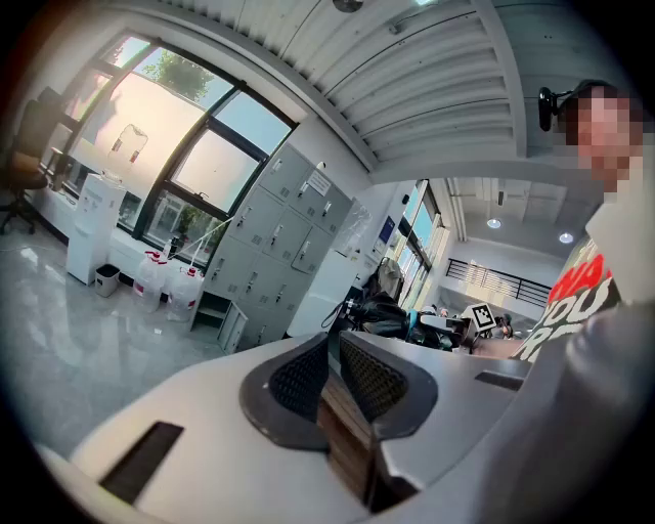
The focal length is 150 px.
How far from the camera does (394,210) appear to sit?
2864 mm

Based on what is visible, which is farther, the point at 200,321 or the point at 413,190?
the point at 413,190

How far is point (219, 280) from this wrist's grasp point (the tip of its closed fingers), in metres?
1.307

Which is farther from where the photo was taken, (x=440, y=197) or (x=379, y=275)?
(x=440, y=197)

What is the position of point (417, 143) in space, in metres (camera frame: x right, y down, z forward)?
(1.097, -1.466, 1.507)

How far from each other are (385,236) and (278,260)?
7.233 feet

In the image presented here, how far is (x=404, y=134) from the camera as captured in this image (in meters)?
1.493

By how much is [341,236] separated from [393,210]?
1.827 metres

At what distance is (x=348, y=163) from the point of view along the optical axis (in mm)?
2008

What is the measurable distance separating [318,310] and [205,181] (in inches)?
76.20

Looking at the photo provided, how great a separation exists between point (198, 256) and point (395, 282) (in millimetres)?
3325

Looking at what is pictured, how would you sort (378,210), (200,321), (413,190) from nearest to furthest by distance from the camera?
(200,321)
(378,210)
(413,190)

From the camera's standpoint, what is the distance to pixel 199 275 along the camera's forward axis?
1.208 m

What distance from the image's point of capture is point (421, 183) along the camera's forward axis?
12.995 feet

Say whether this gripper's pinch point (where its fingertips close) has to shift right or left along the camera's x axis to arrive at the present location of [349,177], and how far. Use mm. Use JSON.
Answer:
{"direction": "right", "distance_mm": 283}

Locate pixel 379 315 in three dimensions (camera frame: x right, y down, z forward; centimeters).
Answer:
(11.5, 12.8, 33.6)

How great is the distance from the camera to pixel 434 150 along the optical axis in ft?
4.708

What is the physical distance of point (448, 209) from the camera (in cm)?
491.1

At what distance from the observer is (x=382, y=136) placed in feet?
5.602

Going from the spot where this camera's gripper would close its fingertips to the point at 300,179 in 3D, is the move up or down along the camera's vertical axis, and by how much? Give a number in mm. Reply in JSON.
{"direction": "up", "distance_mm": 769}

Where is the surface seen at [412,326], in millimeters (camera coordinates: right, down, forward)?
(189, 151, 309)

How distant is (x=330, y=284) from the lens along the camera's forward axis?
1.638 metres

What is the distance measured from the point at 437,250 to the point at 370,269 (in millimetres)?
4580

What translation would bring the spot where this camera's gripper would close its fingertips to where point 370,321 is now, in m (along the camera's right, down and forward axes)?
(0.088, 0.089, 0.226)

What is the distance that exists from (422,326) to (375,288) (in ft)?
8.558

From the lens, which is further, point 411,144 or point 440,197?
point 440,197

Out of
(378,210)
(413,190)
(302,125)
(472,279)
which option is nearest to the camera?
(302,125)
